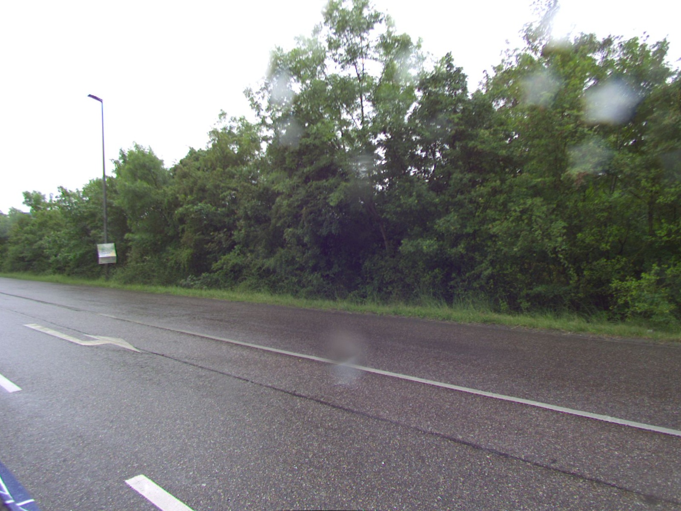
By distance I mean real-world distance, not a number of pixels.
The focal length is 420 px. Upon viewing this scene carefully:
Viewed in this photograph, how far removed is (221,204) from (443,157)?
35.7 ft

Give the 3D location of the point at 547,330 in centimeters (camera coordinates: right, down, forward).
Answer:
(392, 139, 818)

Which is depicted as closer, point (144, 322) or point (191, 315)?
point (144, 322)

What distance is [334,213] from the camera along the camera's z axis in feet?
49.1

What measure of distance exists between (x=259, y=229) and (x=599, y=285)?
11.3 meters

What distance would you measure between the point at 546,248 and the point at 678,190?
2.47 m

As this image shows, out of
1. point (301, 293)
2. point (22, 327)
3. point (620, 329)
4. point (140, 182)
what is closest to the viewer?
point (620, 329)

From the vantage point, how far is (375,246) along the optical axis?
43.6ft

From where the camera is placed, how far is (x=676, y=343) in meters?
6.96

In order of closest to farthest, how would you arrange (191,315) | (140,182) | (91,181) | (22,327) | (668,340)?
(668,340)
(22,327)
(191,315)
(140,182)
(91,181)

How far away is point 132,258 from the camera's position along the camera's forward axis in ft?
68.8

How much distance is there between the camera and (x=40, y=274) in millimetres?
30758

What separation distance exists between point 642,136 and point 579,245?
9.41 ft

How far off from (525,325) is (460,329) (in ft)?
4.11

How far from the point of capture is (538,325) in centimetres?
836

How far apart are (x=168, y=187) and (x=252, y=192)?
272 inches

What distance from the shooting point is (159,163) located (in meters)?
21.6

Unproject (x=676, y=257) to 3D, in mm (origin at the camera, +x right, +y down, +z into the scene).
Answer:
(7068, 46, 9162)

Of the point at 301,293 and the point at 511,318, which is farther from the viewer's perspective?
the point at 301,293

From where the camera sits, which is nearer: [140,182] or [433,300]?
[433,300]

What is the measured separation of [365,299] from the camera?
48.8 ft

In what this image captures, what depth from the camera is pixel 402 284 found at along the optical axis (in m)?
12.1

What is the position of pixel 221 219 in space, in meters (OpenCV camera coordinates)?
(-5.27, -1.56, 18.68)
